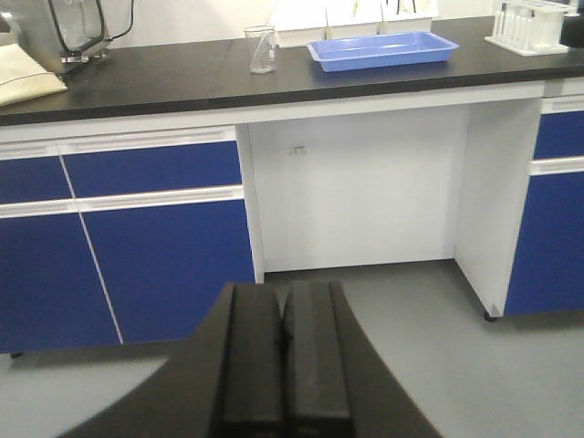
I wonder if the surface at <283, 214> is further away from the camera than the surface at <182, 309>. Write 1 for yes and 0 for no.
1
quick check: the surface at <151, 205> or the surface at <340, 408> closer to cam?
surface at <340, 408>
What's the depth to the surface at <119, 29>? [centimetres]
153.2
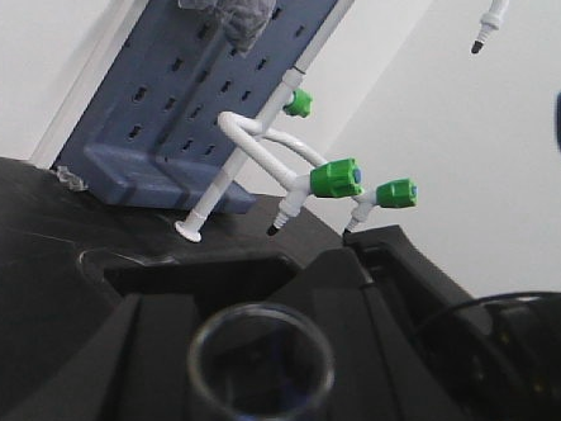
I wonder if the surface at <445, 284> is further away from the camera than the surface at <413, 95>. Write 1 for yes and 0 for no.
0
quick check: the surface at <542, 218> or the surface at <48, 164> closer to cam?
surface at <48, 164>
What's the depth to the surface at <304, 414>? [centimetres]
8.5
